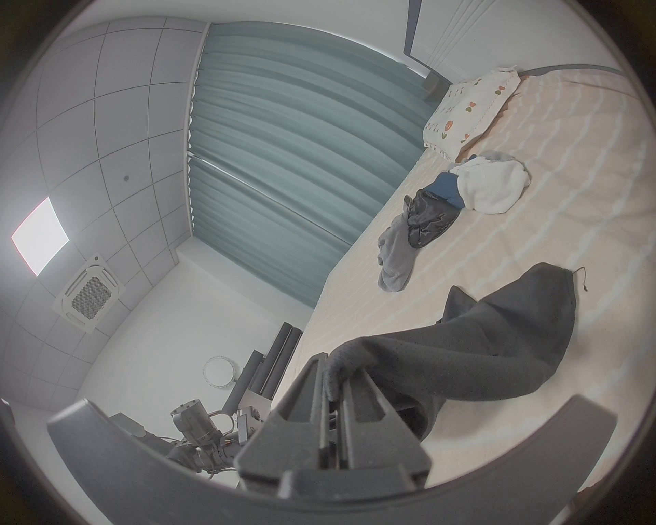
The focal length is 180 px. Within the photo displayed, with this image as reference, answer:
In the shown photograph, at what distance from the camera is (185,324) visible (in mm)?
2346

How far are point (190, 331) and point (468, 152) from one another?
142.57 inches

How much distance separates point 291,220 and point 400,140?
141.3 centimetres

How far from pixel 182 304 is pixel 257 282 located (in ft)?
4.619

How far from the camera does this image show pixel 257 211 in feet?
6.910

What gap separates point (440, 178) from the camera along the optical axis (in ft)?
1.264

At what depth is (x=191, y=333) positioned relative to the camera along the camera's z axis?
231.8 centimetres

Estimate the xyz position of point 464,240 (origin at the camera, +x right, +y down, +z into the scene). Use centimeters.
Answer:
(31.1, -5.2, 33.9)

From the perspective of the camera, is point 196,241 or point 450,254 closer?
point 450,254

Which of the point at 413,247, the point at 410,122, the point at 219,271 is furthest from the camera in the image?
the point at 219,271

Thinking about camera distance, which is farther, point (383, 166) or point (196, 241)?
point (196, 241)

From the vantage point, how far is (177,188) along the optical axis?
1.985 meters

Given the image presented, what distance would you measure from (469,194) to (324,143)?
1469mm

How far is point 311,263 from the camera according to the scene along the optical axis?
2.423 m

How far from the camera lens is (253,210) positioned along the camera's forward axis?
83.28 inches

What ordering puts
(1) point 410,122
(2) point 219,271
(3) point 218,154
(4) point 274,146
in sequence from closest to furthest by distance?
(1) point 410,122, (4) point 274,146, (3) point 218,154, (2) point 219,271

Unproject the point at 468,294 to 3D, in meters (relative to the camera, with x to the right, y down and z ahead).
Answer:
(0.254, 0.056, 0.265)

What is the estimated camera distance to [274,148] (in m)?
1.530

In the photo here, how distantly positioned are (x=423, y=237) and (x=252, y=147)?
1903 millimetres

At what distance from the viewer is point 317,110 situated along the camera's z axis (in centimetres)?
120.9

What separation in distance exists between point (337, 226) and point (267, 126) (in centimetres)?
126.3

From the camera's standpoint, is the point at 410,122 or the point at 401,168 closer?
the point at 410,122

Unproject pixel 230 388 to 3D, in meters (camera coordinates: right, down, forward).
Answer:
(-1.478, 1.909, 2.142)
